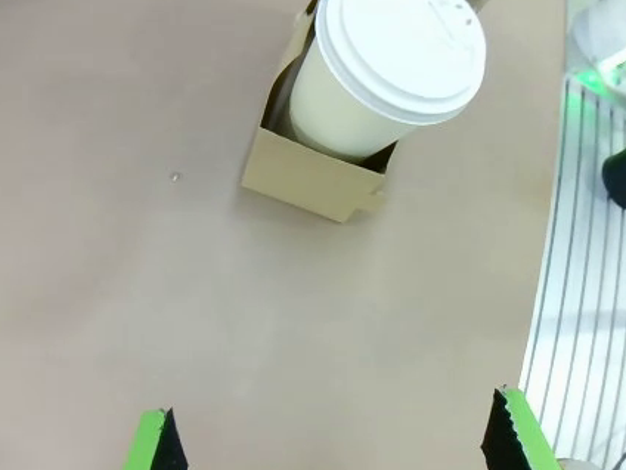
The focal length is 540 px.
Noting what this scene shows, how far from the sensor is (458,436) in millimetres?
375

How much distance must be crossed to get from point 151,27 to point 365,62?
265 mm

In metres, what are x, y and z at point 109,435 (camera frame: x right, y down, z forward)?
(-0.134, 0.130, 0.318)

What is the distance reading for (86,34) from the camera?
0.401 metres

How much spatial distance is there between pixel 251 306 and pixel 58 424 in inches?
6.18

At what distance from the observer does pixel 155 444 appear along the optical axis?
0.115 metres

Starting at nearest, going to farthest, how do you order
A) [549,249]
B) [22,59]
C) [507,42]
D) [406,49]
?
[406,49]
[22,59]
[507,42]
[549,249]

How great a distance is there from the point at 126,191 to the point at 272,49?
0.568ft

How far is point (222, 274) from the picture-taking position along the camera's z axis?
36.9 centimetres

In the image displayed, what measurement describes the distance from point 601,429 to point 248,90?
1.845 feet

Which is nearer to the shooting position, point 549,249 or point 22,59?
point 22,59

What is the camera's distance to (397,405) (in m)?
0.371

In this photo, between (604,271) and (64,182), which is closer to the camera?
(64,182)

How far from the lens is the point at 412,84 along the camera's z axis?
0.763 ft

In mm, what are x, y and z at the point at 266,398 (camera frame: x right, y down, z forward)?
(-32, 110, 350)

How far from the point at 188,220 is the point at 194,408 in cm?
13.1

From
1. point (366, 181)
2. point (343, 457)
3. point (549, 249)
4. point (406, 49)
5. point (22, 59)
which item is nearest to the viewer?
point (406, 49)

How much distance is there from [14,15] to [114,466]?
37.8cm

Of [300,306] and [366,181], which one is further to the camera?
[300,306]

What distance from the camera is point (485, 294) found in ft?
1.364

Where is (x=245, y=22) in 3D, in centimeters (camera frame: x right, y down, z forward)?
(-5.7, -18.5, 43.9)

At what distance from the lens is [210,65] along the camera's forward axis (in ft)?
1.368

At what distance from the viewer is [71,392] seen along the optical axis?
1.050ft
